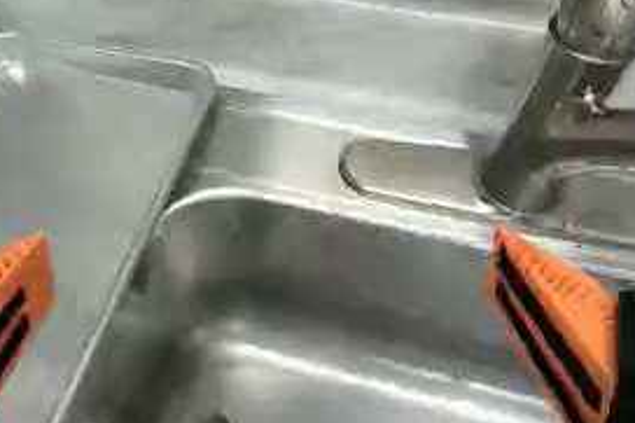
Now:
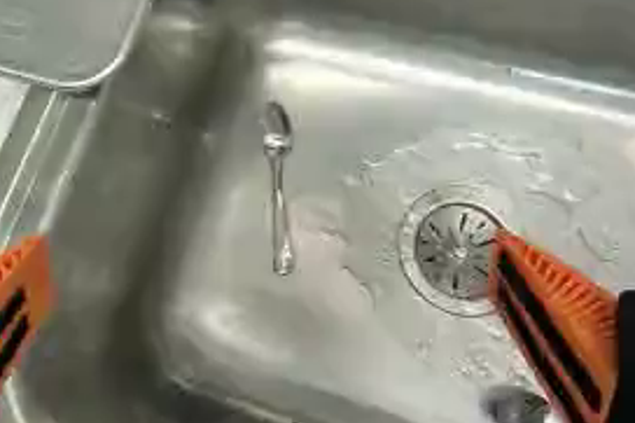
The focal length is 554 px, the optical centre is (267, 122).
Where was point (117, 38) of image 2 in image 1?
[46, 413]
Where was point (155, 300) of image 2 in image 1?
out of view
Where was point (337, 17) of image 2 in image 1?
[283, 323]
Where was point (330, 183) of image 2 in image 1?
out of view
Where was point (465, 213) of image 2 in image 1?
out of view
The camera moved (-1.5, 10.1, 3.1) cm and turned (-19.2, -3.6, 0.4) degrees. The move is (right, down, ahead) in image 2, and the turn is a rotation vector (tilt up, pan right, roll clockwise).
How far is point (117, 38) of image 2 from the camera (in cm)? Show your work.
Match in image 1: (46, 413)
Lens distortion: small
Corrected for the turn = (46, 413) rotated by (19.2, 3.6, -0.4) degrees = (107, 203)
Parallax in y = 203 - 38 = 165 px
Pixels from centre = 203 - 122 = 81 px
Depth = (focal length * move down - pixels from centre * move ahead) / parallax = (554 * 10.1 - 81 * 3.1) / 165 = (5595.4 - 251.1) / 165 = 5344.3 / 165 = 32.4 cm
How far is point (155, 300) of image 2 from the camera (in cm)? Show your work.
Match in image 1: out of view, so can't triangulate
Depth ~ 44.4 cm
